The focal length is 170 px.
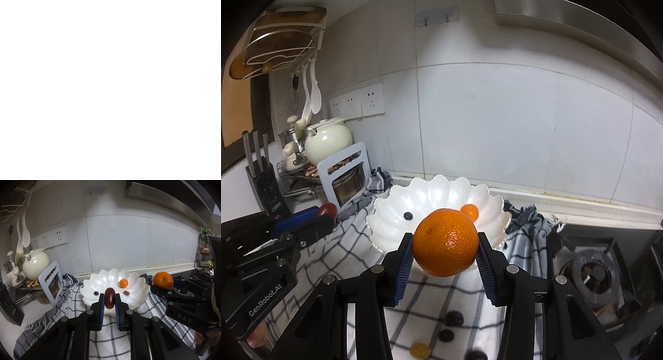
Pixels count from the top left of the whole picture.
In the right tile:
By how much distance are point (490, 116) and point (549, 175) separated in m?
0.209

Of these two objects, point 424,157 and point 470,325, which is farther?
point 424,157

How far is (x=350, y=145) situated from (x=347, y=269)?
1.126ft

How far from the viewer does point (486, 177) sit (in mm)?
435

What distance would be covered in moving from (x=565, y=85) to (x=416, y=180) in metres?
0.437

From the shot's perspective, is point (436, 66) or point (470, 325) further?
point (436, 66)

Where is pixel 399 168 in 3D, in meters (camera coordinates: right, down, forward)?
(-0.138, -0.066, 0.505)

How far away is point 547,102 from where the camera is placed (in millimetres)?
289

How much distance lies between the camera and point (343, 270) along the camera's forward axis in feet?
0.879

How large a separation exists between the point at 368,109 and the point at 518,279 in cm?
52.3

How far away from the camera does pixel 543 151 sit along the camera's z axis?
35.0 centimetres

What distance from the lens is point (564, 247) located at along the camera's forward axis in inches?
10.97

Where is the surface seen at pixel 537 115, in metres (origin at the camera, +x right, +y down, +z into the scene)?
(0.208, -0.168, 0.314)

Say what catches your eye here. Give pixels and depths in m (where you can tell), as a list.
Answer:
- checked cloth (353, 243): 0.332 m
- knife block (266, 177)
- gas hob (590, 276)

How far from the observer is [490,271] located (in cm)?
7.8

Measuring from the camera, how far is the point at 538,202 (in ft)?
1.319

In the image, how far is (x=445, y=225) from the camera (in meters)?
0.099

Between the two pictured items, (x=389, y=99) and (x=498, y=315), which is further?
(x=389, y=99)
